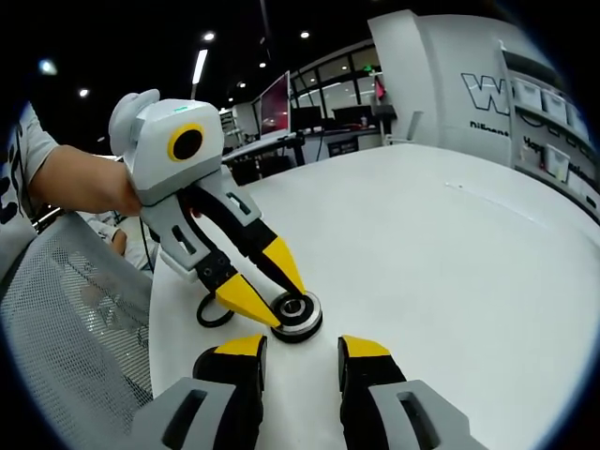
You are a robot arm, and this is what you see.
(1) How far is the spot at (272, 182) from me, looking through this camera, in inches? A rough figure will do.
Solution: Relative to the camera, the spot at (272, 182) sits at a depth of 21 inches.
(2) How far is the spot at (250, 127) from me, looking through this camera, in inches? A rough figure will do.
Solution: Relative to the camera, the spot at (250, 127) sits at a depth of 166 inches.
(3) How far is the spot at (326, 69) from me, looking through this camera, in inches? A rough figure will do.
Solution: Relative to the camera, the spot at (326, 69) sits at a depth of 107 inches.
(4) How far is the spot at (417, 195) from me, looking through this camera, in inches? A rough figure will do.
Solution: Relative to the camera, the spot at (417, 195) sits at a depth of 13 inches.
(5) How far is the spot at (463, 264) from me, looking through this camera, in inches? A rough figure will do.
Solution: Relative to the camera, the spot at (463, 264) sits at a depth of 6 inches.
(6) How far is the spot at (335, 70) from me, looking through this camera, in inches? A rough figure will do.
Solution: Relative to the camera, the spot at (335, 70) sits at a depth of 103 inches.
